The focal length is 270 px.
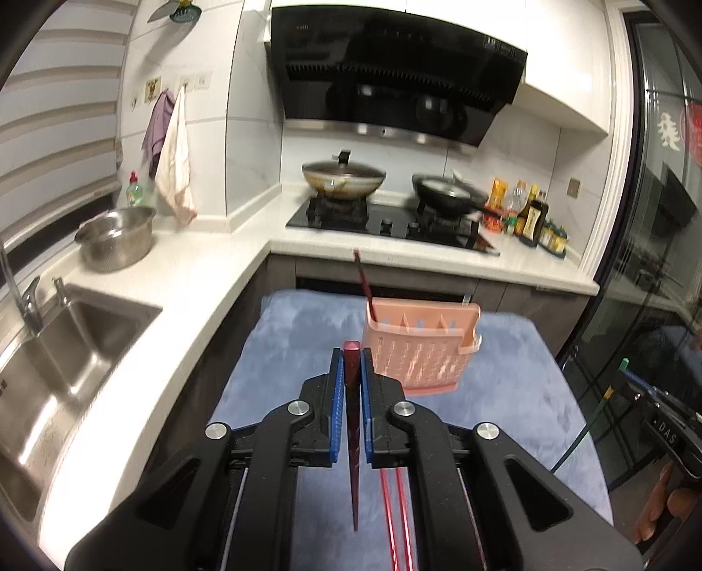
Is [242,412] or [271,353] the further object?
[271,353]

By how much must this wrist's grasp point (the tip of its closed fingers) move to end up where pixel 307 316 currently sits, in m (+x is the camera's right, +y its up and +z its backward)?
(-0.094, -0.031, -0.442)

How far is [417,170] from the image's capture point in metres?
1.190

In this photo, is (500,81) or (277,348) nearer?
(277,348)

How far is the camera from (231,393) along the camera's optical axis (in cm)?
38.3

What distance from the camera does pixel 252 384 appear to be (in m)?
0.408

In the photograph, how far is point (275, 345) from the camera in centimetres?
48.9

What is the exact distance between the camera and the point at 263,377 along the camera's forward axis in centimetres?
42.4

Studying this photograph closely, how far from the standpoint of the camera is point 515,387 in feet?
1.450

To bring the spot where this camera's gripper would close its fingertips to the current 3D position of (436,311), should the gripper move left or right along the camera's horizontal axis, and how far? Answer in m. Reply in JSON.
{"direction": "right", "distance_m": 0.135}

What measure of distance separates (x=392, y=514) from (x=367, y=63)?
1.145 m

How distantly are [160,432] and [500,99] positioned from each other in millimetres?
1302

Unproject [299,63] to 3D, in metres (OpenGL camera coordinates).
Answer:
(-0.184, 0.780, -0.702)

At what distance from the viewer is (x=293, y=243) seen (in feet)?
2.512

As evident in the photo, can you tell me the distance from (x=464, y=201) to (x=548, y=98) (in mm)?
607

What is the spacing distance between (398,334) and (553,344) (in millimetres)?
1098

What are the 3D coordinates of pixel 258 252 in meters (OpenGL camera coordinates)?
(-0.246, 0.086, -0.681)

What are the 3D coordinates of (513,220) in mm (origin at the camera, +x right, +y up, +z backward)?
(779, 309, -1103)

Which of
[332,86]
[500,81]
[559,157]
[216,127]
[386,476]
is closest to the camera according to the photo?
[386,476]

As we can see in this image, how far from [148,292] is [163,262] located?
0.143m

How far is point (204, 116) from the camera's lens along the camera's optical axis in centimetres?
57.5

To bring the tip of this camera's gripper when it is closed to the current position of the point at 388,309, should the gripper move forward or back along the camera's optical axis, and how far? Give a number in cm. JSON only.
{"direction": "forward", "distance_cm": 27.6}

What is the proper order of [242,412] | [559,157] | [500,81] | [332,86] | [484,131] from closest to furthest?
[242,412] < [500,81] < [332,86] < [484,131] < [559,157]

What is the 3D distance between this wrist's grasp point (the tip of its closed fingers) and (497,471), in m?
0.095

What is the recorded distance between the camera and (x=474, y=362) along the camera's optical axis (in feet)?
1.637

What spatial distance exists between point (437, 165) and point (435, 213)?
1.123ft

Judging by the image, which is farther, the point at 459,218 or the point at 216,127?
the point at 459,218
